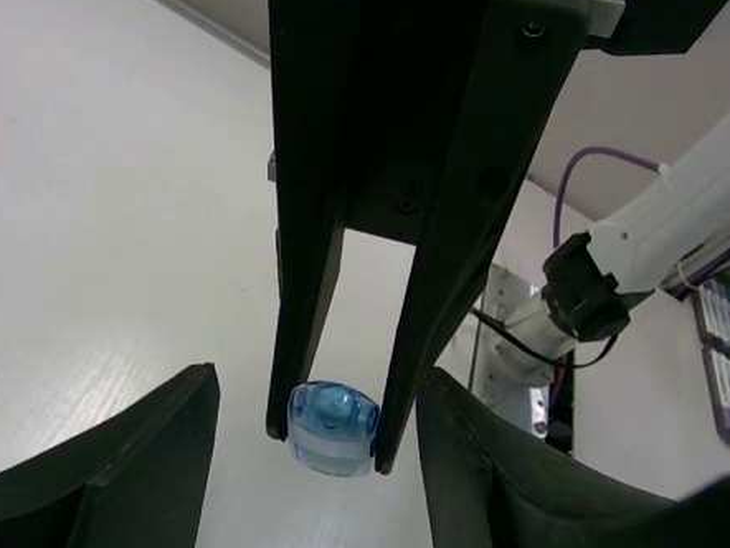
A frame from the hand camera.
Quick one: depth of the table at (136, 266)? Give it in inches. 20.8 in
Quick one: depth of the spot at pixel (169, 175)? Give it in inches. 23.7 in
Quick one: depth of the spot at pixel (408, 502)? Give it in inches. 20.7 in
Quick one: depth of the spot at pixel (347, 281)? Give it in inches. 25.1 in
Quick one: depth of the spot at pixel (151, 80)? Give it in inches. 26.2 in
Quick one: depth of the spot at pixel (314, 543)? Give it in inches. 18.3 in
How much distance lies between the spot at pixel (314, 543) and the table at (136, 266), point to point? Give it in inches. 10.3 in
